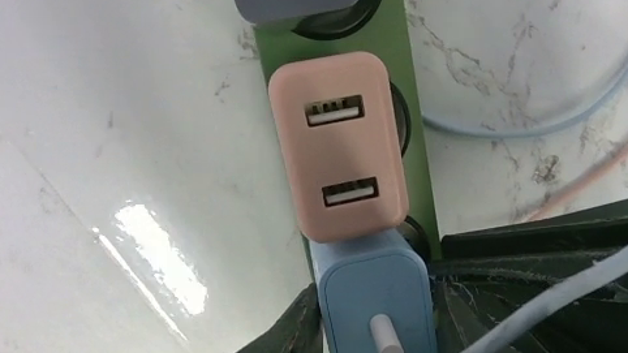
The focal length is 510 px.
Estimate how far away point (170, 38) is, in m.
0.167
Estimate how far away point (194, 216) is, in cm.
18.3
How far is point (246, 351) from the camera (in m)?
0.097
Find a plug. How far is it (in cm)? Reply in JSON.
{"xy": [332, 102], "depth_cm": 11.9}
